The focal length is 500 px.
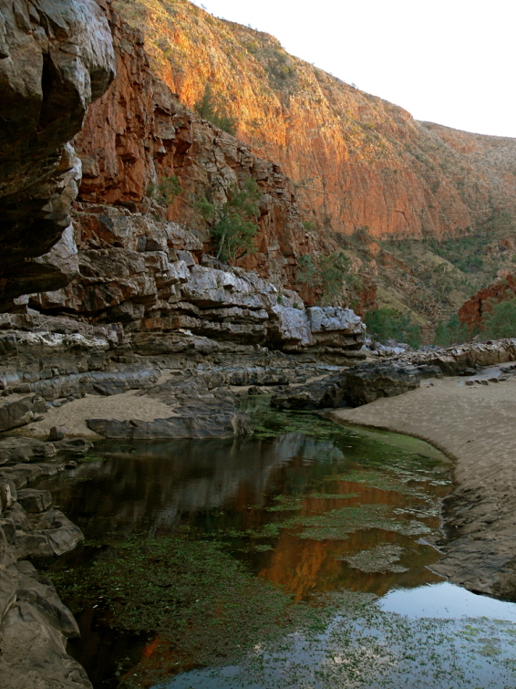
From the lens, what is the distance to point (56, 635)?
4.30 m

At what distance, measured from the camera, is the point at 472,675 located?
4298 mm

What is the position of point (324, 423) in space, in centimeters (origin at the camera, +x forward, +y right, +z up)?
(1964, 262, -314)

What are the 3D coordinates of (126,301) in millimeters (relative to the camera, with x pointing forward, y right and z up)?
(26596, -7070, 2300)

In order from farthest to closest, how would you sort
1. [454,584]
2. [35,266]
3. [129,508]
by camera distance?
[35,266], [129,508], [454,584]

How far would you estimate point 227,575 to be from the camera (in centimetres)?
612

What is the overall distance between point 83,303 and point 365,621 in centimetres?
2183

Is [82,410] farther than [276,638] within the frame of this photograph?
Yes

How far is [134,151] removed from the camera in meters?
34.2

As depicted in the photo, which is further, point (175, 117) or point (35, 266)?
point (175, 117)

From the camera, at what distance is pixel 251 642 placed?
467 centimetres

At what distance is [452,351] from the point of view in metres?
29.1

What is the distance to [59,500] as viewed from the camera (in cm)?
879

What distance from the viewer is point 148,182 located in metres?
37.8

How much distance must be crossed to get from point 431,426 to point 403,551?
10.0 metres

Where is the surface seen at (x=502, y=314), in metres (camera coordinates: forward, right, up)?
(58.97, 29.13, 3.58)

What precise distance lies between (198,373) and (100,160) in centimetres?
1489

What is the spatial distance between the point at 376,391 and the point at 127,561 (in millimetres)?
17006

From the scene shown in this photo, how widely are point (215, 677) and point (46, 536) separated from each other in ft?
11.7

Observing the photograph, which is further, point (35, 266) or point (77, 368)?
point (77, 368)

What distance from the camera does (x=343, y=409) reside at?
2228cm

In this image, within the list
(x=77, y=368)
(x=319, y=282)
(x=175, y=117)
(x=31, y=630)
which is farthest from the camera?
(x=319, y=282)

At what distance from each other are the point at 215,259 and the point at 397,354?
77.6 feet
